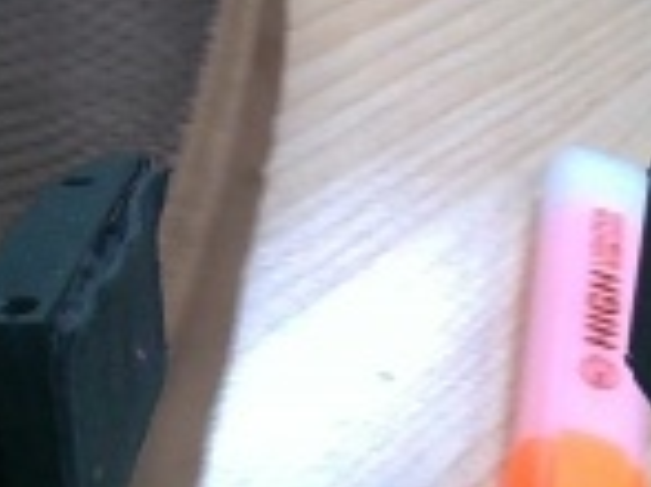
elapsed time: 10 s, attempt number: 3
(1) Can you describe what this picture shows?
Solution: A close, slightly blurry view shows a pink and orange highlighter on a pale wooden surface, with a dark gripper finger at the left and a dark shape at the right edge.
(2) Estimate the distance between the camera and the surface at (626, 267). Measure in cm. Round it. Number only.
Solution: 20
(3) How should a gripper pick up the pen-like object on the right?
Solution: Close gently on the sides of its body and lift it straight up without squeezing too hard.
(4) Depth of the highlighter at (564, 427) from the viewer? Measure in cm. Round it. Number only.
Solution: 17
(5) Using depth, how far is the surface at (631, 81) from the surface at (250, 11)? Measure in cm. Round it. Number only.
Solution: 12
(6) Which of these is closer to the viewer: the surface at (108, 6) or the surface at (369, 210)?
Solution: surface at (108, 6)
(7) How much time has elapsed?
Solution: 10 s
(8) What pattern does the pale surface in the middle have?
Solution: It has streaky, wood-like grain lines running diagonally.
